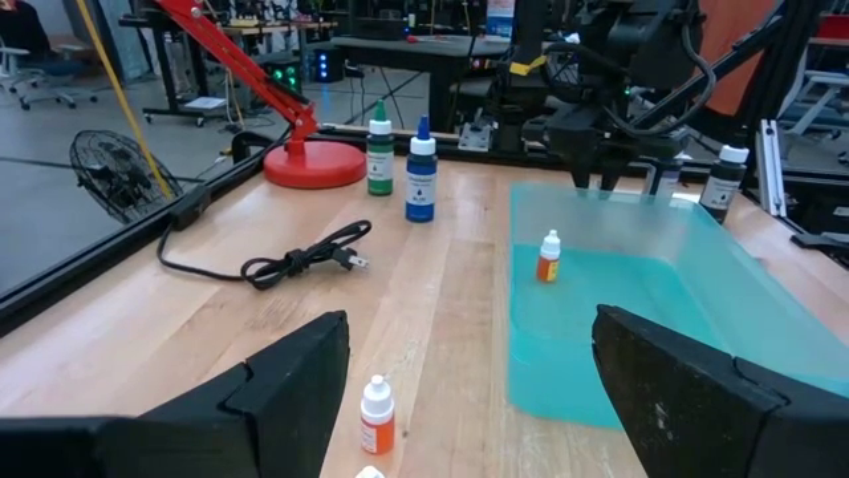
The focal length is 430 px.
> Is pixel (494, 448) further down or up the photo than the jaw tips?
down
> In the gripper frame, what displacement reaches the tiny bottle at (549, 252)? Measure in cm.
right by 10.4 / down by 9.3 / forward by 28.4
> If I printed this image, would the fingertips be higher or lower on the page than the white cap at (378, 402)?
higher
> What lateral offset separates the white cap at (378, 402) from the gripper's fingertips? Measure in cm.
left by 3.8
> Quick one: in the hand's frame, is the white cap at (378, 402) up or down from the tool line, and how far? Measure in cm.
down by 11.0
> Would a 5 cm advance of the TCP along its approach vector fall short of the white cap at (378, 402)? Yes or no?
yes
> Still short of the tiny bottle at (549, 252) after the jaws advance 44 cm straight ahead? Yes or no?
no
